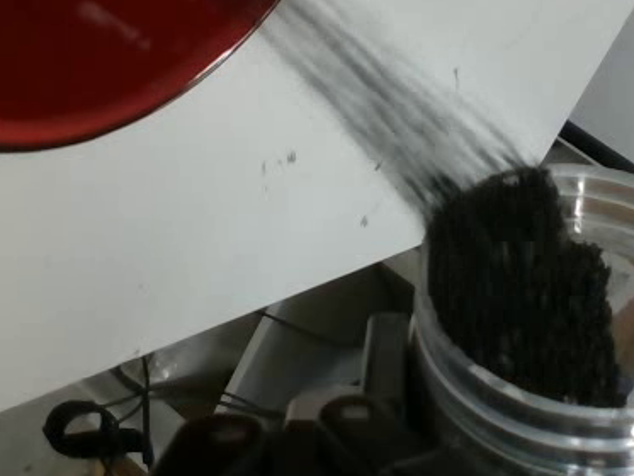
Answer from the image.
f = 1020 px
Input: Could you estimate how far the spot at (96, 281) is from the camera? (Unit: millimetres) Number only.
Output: 424
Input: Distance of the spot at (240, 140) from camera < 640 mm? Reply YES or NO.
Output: YES
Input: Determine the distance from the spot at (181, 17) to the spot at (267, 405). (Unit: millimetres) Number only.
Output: 1423
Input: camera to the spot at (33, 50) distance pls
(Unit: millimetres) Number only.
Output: 260
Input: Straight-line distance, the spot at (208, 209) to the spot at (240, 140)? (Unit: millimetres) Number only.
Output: 37
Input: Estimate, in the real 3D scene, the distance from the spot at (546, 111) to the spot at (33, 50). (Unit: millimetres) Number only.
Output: 567
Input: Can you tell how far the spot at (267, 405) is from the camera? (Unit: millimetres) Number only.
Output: 1663
